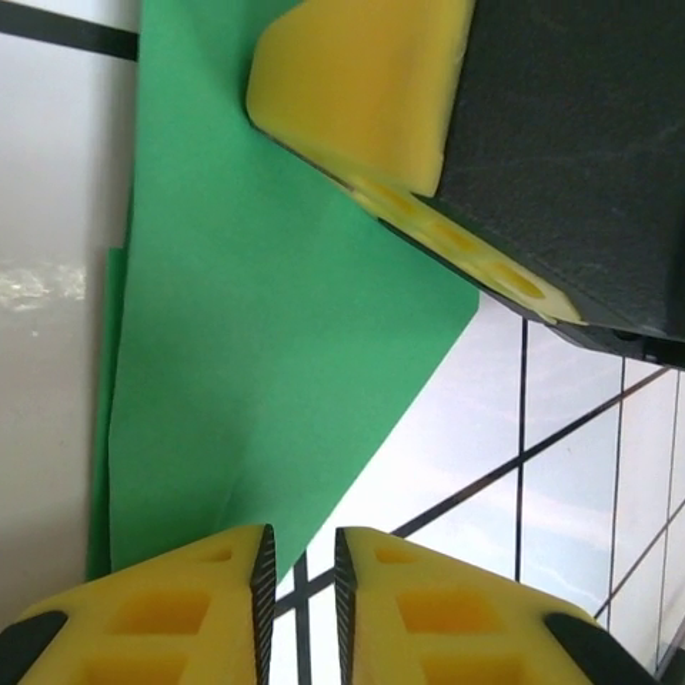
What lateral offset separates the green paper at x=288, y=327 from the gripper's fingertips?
Left 0.3 centimeters
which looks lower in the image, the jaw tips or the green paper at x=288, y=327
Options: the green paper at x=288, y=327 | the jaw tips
the jaw tips
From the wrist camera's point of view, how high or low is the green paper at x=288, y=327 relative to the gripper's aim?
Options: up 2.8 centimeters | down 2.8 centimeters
up 2.8 centimeters
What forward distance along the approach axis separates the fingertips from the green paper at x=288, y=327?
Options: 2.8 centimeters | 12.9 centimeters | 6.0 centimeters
2.8 centimeters
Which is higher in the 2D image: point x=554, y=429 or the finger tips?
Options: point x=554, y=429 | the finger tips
point x=554, y=429
